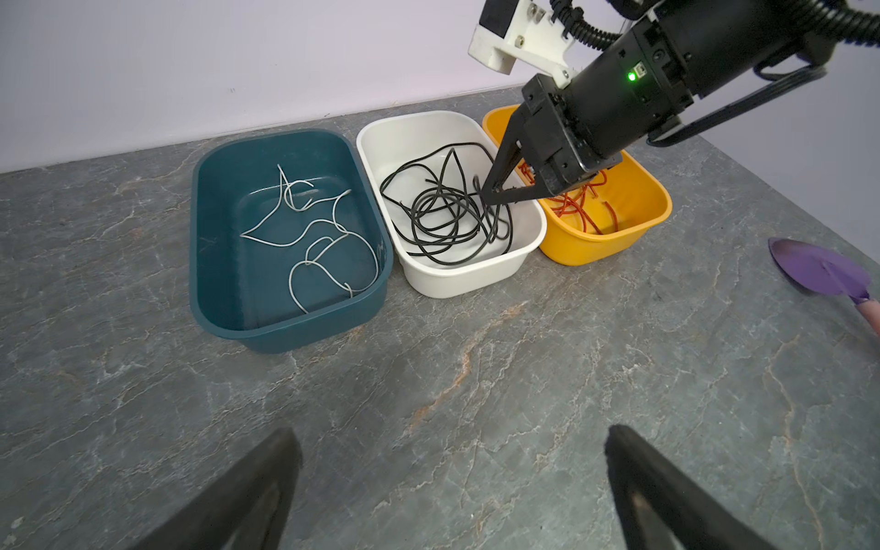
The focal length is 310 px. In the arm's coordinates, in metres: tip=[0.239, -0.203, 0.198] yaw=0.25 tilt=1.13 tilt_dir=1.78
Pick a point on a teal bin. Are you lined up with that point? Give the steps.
Teal bin: pixel (243, 306)
Going straight down, the gripper lands at: (419, 498)
Offset right in the image ≈ -0.181 m
Offset up in the image ≈ 0.147 m
Image right, in the arm's axes = (cos(yaw), sin(yaw)) = (cos(0.25), sin(0.25)) = (0.969, 0.247)
Image up, in the arm's axes = (-sin(yaw), cos(yaw)) = (-0.247, 0.969)
Move = offset right × image right + offset up × image up = -0.181 × (0.969, 0.247) + 0.147 × (-0.247, 0.969) = (-0.212, 0.098) m
New position = tip + move = (0.239, -0.203) + (-0.212, 0.098) = (0.027, -0.105) m
Distance to move = √((-0.212)² + 0.098²) = 0.234 m
Lined up (within 0.02 m)? 0.234 ≥ 0.02, so no
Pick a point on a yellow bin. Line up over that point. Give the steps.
Yellow bin: pixel (634, 191)
Going straight down, the gripper lands at: (419, 498)
Offset right in the image ≈ 0.264 m
Offset up in the image ≈ 0.305 m
Image right, in the arm's axes = (cos(yaw), sin(yaw)) = (cos(0.25), sin(0.25)) = (0.969, 0.247)
Image up, in the arm's axes = (-sin(yaw), cos(yaw)) = (-0.247, 0.969)
Move = offset right × image right + offset up × image up = 0.264 × (0.969, 0.247) + 0.305 × (-0.247, 0.969) = (0.180, 0.361) m
New position = tip + move = (0.239, -0.203) + (0.180, 0.361) = (0.419, 0.158) m
Distance to move = √(0.180² + 0.361²) = 0.403 m
Lined up to begin with (within 0.02 m)? 0.403 ≥ 0.02, so no
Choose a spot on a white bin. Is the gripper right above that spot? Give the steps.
White bin: pixel (395, 140)
Going straight down, the gripper lands at: (419, 498)
Offset right in the image ≈ -0.051 m
Offset up in the image ≈ 0.375 m
Image right, in the arm's axes = (cos(yaw), sin(yaw)) = (cos(0.25), sin(0.25)) = (0.969, 0.247)
Image up, in the arm's axes = (-sin(yaw), cos(yaw)) = (-0.247, 0.969)
Move = offset right × image right + offset up × image up = -0.051 × (0.969, 0.247) + 0.375 × (-0.247, 0.969) = (-0.142, 0.351) m
New position = tip + move = (0.239, -0.203) + (-0.142, 0.351) = (0.097, 0.148) m
Distance to move = √((-0.142)² + 0.351²) = 0.379 m
Lined up (within 0.02 m)? 0.379 ≥ 0.02, so no
